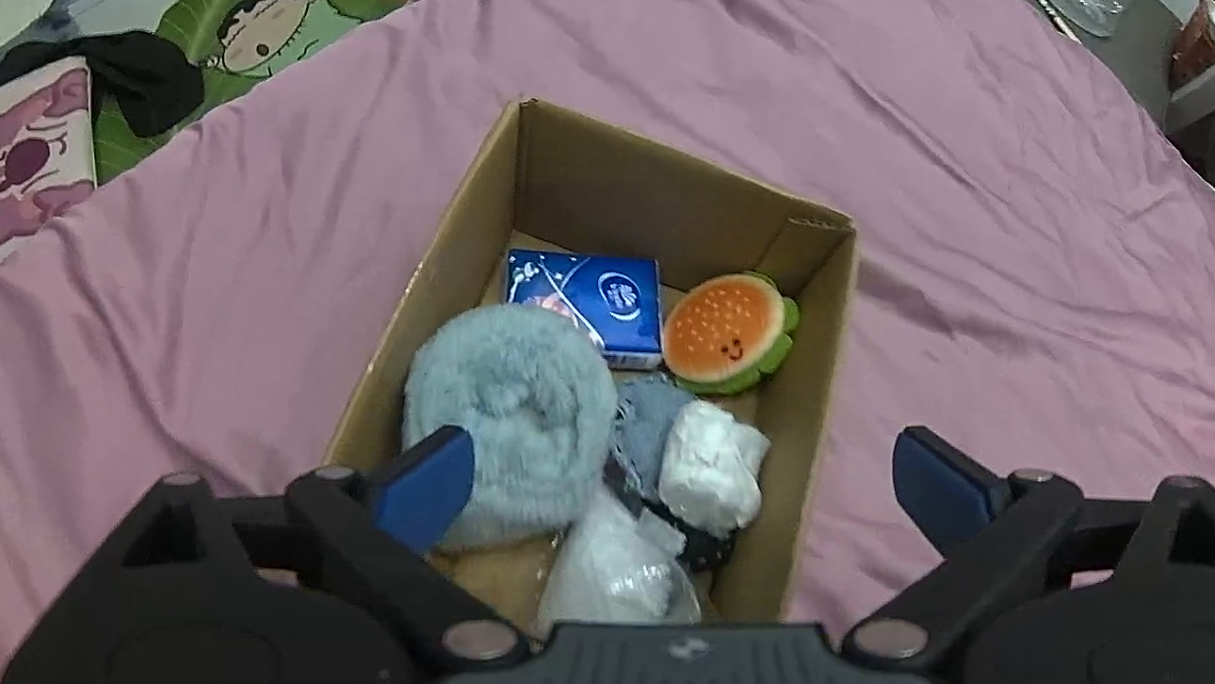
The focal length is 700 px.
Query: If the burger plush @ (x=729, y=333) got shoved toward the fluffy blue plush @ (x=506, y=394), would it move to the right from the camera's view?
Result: No
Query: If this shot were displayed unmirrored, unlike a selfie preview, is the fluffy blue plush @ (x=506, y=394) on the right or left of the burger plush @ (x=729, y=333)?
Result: Left
